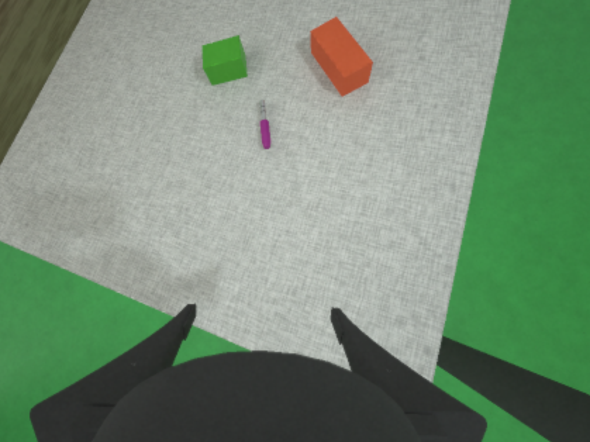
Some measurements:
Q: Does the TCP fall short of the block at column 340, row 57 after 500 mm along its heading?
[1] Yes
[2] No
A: [2]
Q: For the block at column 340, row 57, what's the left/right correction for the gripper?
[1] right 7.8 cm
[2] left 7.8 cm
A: [1]
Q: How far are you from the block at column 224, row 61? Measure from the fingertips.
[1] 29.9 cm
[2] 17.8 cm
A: [1]
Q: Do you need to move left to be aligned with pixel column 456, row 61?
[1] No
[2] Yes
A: [1]
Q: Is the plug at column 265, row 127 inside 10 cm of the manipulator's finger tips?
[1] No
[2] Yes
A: [1]
